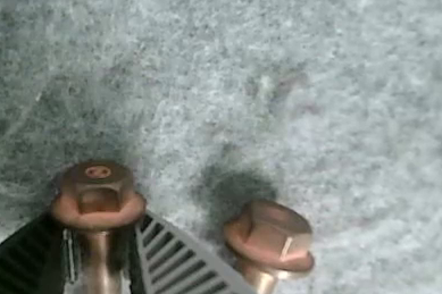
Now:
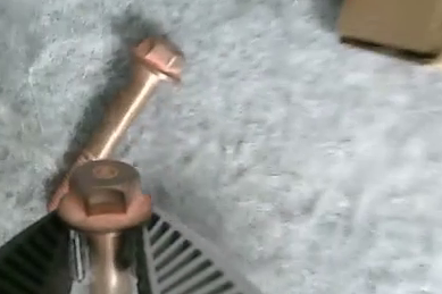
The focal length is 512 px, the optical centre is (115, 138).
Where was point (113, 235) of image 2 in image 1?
moved
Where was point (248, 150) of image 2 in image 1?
out of view
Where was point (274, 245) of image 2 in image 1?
out of view
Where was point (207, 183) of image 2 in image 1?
out of view
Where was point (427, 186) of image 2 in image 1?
out of view
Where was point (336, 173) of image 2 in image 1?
out of view
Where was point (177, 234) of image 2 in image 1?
on the gripper
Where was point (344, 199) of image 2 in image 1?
out of view
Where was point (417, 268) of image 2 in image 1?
out of view
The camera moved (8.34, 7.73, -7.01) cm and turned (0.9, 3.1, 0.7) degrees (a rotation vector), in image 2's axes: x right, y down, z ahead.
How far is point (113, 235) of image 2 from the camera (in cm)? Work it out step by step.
Match in image 1: it moved, so can't triangulate
Estimated depth ≈ 11.3 cm
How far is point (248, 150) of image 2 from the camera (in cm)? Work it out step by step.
Match in image 1: out of view, so can't triangulate
Estimated depth ≈ 19.1 cm
